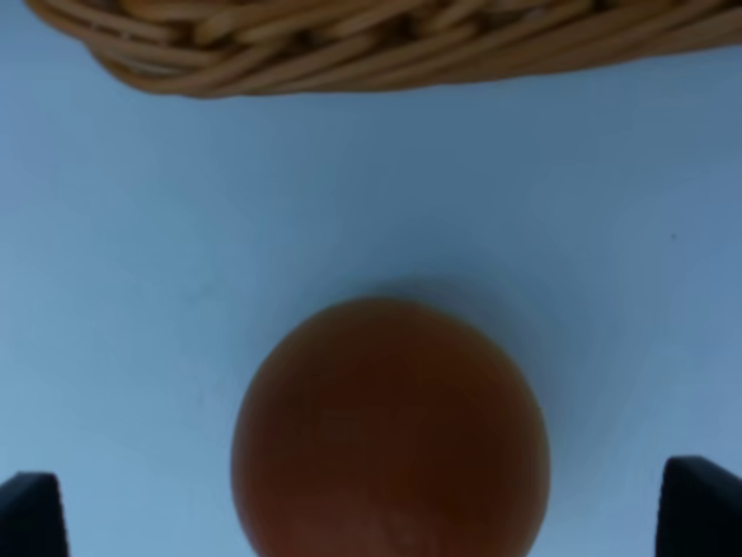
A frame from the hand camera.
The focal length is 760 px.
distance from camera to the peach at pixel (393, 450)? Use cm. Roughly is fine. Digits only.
14
